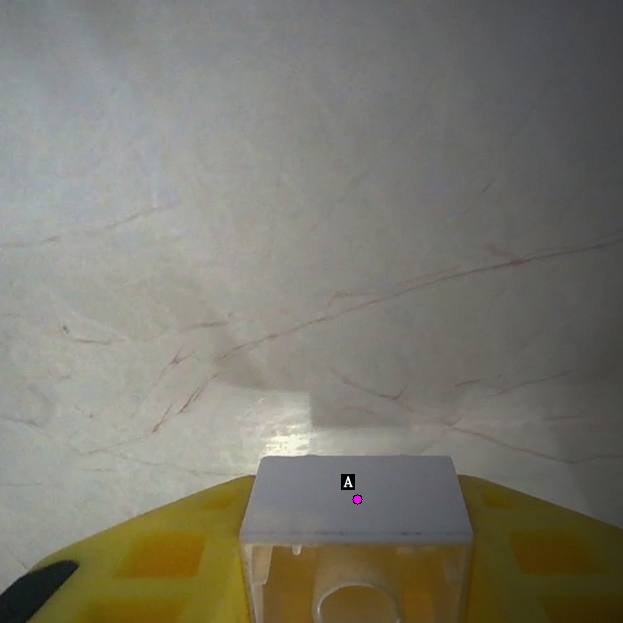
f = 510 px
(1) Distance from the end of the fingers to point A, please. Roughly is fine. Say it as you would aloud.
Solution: eighteen millimetres
